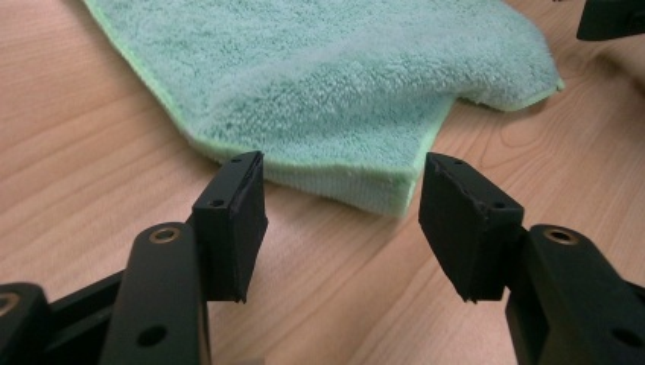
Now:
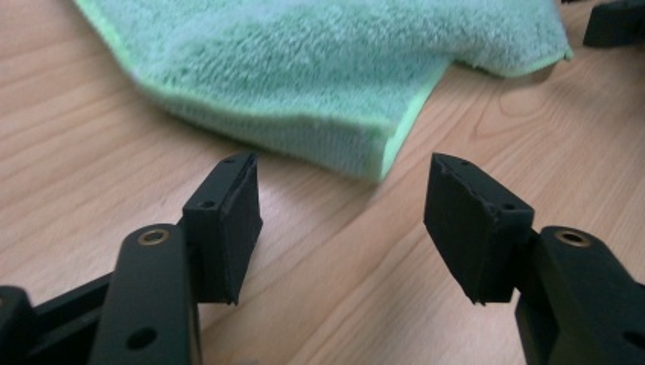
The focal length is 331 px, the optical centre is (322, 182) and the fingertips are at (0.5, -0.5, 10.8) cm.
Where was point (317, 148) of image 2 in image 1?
[348, 191]
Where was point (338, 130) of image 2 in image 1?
[368, 177]
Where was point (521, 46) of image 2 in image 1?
[518, 86]
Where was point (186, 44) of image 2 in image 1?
[229, 102]
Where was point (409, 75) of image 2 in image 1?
[420, 114]
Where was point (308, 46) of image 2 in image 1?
[334, 98]
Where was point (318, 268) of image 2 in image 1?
[350, 295]
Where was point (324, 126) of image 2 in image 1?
[356, 174]
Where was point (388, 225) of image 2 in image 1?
[410, 254]
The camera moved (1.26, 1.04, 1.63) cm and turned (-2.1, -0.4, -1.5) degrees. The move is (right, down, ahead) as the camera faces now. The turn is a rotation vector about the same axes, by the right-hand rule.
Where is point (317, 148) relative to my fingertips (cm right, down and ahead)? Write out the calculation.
Match in image 1: (348, 191)
Lens distortion: small
Corrected for the turn = (348, 191) rotated by (2.1, 0.4, 1.5) degrees = (350, 180)
Parallax in x = 350 − 317 = 33 px
Pixels from centre = 350 − 322 = 28 px
Depth = (focal length × move right − pixels from centre × move ahead) ÷ parallax = (331 × 1.26 − 28 × 1.63) ÷ 33 = (417.06 − 45.64) ÷ 33 = 371.42 ÷ 33 = 11.3 cm
Right of the camera = (x − centre x) × depth ÷ focal length = (317 − 322) × 11.3 ÷ 331 = -0.2 cm
Down from the camera = (y − centre y) × depth ÷ focal length = (148 − 182) × 11.3 ÷ 331 = -1.2 cm
Offset = (right, down, depth) − fingertips = (-0.2, -1.2, 11.3) − (0.5, -0.5, 10.8) = (-0.7, -0.7, 0.5) cm
Would the fingertips close on that exact spot? maybe
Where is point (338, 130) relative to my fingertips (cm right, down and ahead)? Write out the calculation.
Match in image 1: (368, 177)
Lens distortion: small
Corrected for the turn = (368, 177) rotated by (2.1, 0.4, 1.5) degrees = (371, 166)
Parallax in y = 166 − 130 = 36 px
Pixels from centre = 166 − 182 = -16 px
Depth = (focal length × move down − pixels from centre × move ahead) ÷ parallax = (331 × 1.04 − (-16) × 1.63) ÷ 36 = (344.24 − (-26.08)) ÷ 36 = 370.32 ÷ 36 = 10.3 cm
Right of the camera = (x − centre x) × depth ÷ focal length = (338 − 322) × 10.3 ÷ 331 = 0.5 cm
Down from the camera = (y − centre y) × depth ÷ focal length = (130 − 182) × 10.3 ÷ 331 = -1.6 cm
Offset = (right, down, depth) − fingertips = (0.5, -1.6, 10.3) − (0.5, -0.5, 10.8) = (0.0, -1.1, -0.5) cm
Would the fingertips close on that exact spot? maybe
